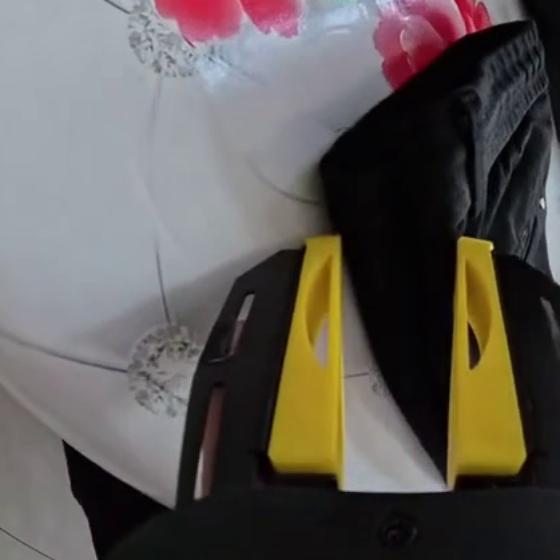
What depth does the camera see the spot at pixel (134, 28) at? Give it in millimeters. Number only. 106
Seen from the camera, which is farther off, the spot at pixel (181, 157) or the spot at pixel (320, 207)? spot at pixel (320, 207)
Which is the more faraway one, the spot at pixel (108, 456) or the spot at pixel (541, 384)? spot at pixel (108, 456)
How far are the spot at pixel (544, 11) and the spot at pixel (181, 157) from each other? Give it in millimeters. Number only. 444
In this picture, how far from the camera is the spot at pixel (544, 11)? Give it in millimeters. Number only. 280
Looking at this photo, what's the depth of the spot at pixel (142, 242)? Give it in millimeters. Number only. 120
